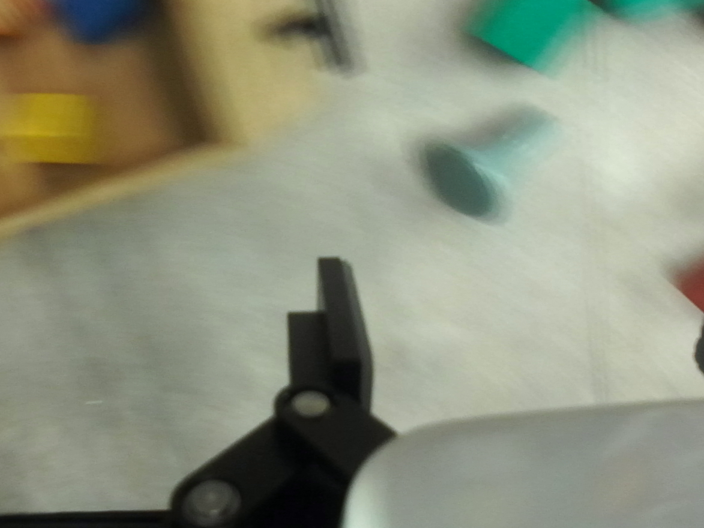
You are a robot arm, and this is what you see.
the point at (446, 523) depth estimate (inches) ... 2.8
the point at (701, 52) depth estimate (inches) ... 13.0
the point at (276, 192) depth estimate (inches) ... 15.6
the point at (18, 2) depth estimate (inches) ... 13.6
